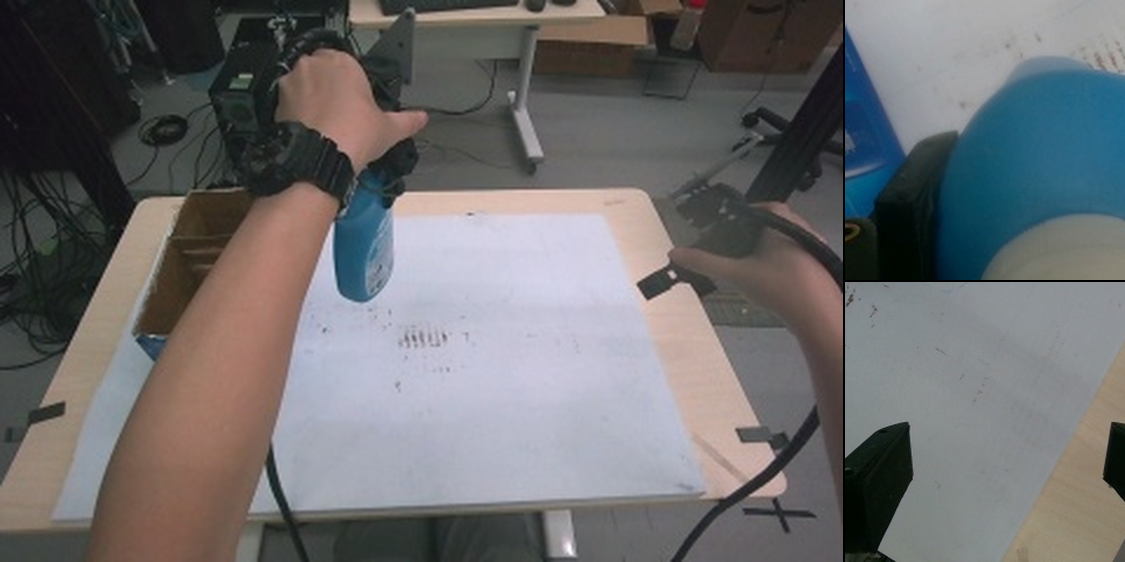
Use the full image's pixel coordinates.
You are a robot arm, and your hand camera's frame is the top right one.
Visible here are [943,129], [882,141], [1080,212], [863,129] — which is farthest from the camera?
[943,129]

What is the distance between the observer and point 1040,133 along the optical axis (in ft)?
0.25

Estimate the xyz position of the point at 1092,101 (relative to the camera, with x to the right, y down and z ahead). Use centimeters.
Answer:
(2.3, -0.8, 7.9)

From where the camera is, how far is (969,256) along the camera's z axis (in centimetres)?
7.3

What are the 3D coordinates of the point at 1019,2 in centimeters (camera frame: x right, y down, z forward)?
(3.5, -13.7, 37.2)

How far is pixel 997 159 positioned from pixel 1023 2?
33.0 centimetres

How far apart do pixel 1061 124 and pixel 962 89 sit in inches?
12.87

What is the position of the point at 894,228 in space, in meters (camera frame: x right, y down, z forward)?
(-0.017, 0.017, 0.076)

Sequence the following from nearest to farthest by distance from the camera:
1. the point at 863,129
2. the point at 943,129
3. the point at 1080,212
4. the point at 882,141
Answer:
the point at 1080,212
the point at 863,129
the point at 882,141
the point at 943,129

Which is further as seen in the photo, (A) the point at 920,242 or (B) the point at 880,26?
(B) the point at 880,26

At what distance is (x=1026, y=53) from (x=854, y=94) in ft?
0.56

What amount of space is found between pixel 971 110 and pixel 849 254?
0.34 m

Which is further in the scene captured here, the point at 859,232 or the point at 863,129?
the point at 863,129

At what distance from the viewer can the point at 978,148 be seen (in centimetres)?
8.0

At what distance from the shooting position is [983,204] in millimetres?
74

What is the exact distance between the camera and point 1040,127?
2.99 inches

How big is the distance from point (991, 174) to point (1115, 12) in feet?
1.11

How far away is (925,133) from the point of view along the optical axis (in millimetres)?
410

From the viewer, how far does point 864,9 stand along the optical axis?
1.306 feet

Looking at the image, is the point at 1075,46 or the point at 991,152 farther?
the point at 1075,46

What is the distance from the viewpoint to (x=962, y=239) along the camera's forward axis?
0.07 m

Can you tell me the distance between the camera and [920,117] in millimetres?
408
